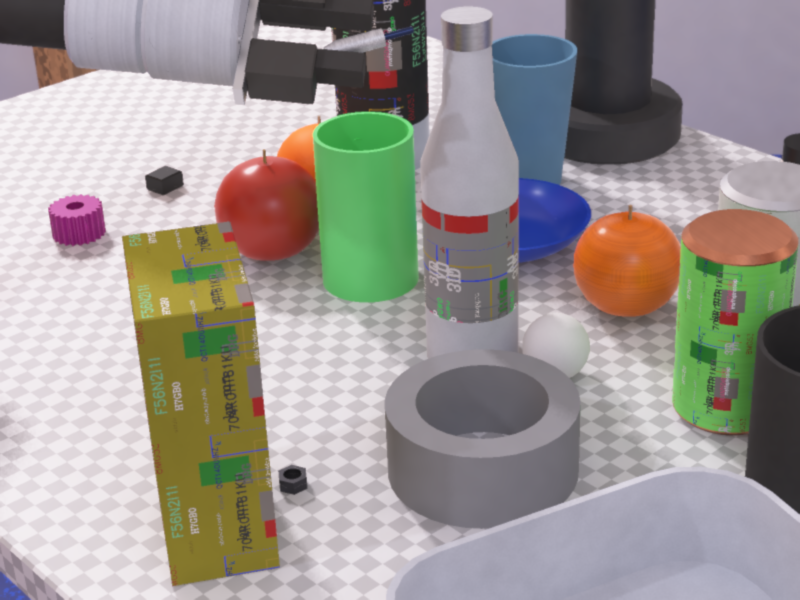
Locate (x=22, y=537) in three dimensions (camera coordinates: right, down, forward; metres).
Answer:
(-0.211, 0.133, 0.872)

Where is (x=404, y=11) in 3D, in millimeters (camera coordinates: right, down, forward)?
(3, -222, 1203)

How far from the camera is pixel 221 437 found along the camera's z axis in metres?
0.791

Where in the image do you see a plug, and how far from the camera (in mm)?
(367, 40), 882 mm

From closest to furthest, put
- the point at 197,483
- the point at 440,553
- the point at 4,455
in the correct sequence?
the point at 440,553, the point at 197,483, the point at 4,455

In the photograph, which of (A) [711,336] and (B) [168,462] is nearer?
(B) [168,462]

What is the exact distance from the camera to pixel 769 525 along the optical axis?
2.572 feet

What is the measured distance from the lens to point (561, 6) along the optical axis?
3.315m

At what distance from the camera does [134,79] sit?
1.472 metres

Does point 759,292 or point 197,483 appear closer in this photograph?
point 197,483

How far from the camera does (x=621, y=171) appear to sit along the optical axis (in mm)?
1256

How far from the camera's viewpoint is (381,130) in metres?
1.091

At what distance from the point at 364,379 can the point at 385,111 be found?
1.018 ft

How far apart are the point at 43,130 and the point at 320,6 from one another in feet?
1.829

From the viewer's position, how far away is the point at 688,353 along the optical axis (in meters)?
0.917

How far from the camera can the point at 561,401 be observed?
884 mm

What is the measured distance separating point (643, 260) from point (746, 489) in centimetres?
25.6

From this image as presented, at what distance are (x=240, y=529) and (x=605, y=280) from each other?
32.5 centimetres

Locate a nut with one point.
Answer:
(292, 479)
